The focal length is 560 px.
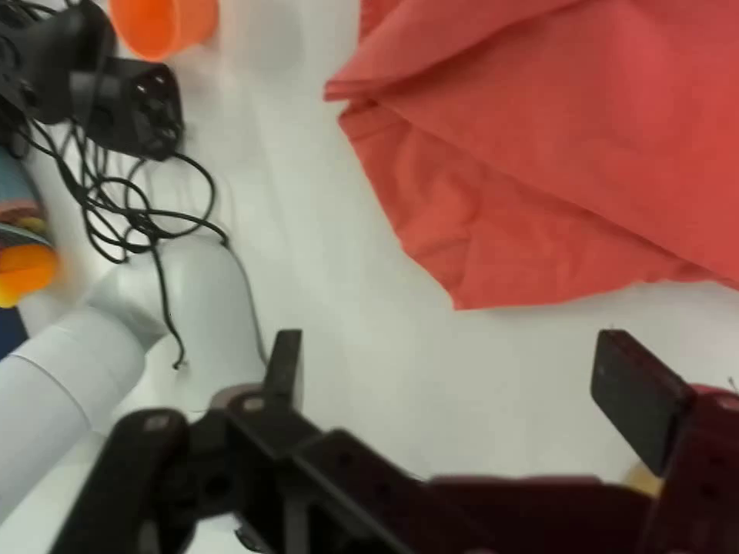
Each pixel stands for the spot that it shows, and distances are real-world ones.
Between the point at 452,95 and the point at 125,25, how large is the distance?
0.691ft

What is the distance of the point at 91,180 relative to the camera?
45.9cm

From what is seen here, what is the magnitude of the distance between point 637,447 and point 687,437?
45 mm

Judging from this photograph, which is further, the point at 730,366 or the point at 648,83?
the point at 730,366

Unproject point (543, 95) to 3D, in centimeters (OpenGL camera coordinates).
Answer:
(7.7, 8.1, -25.8)

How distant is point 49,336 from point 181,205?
0.467 ft

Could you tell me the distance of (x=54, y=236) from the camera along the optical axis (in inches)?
22.90

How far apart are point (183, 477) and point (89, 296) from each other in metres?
0.349

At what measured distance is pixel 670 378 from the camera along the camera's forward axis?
0.433 ft

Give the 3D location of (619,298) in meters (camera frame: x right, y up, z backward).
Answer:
(0.126, -0.011, -0.294)

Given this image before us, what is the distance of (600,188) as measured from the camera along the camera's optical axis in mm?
264

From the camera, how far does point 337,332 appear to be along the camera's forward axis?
16.45 inches

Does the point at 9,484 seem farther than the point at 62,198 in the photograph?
No

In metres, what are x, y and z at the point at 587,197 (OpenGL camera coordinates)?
(0.101, 0.037, -0.268)

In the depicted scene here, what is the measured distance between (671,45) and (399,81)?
0.386 feet

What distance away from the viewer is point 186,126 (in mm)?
406

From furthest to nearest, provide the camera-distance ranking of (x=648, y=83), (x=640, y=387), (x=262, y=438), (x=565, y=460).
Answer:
(x=565, y=460) → (x=648, y=83) → (x=640, y=387) → (x=262, y=438)

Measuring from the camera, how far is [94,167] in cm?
45.6

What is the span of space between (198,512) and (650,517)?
0.081 m

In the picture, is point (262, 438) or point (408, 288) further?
point (408, 288)

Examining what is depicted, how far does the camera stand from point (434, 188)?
31.5 cm

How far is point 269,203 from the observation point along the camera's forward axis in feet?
1.308

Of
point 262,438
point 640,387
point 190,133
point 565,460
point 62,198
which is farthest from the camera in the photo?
point 62,198
